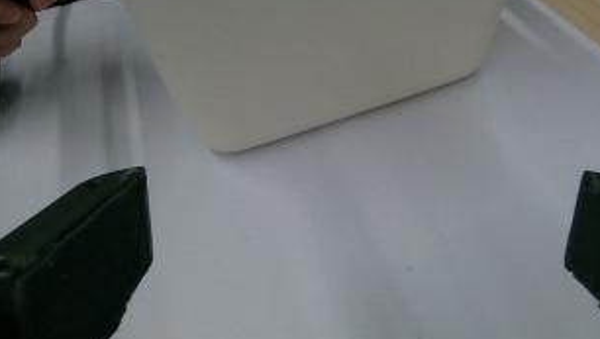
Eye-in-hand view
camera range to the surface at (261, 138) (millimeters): 307
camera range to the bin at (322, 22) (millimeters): 240
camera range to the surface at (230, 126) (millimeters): 288
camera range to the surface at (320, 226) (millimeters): 279
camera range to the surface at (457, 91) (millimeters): 334
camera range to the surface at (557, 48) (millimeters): 352
